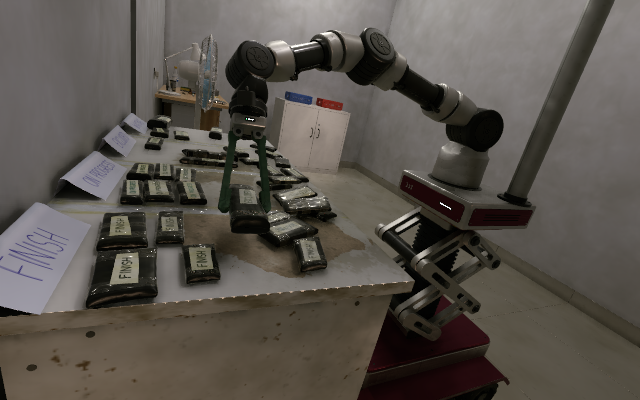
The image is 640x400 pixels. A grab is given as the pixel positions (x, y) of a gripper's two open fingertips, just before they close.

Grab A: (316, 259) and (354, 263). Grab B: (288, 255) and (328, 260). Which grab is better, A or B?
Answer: B

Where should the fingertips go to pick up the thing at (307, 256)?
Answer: [[289, 255], [328, 258]]

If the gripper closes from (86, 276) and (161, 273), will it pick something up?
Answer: Yes

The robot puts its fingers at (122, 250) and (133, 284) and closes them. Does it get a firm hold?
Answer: No

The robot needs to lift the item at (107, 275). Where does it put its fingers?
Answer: [[83, 281], [165, 273]]

